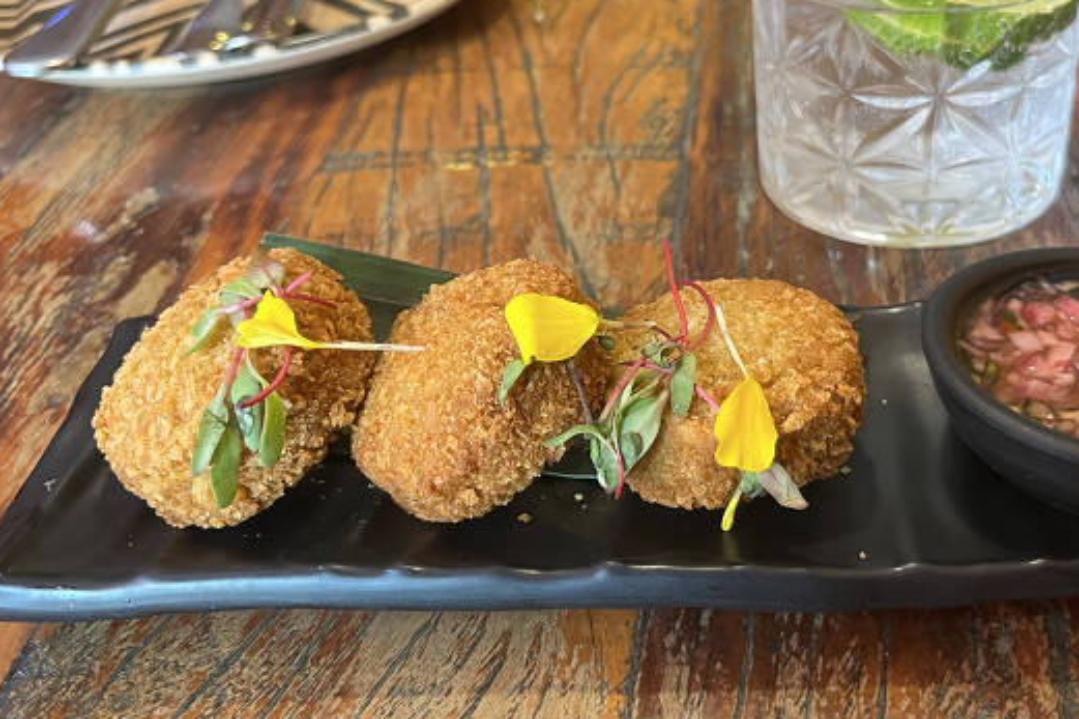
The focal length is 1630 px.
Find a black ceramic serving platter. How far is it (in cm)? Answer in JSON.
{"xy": [655, 550], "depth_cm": 31.5}
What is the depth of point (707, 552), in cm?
31.4
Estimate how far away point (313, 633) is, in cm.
31.9
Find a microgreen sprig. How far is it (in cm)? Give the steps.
Position in the image: (245, 382)
Edge pixels: (216, 504), (282, 268)
Size in pixels = √((282 - 216)² + (504 - 268)²) = 245 px
Physical size ≈ 4.8 cm
Depth = focal length · physical size / size in pixels = 1630 · 4.8 / 245 = 31.9 cm
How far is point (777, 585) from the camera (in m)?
0.31
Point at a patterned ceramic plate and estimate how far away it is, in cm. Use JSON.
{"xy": [133, 40], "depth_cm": 54.1}
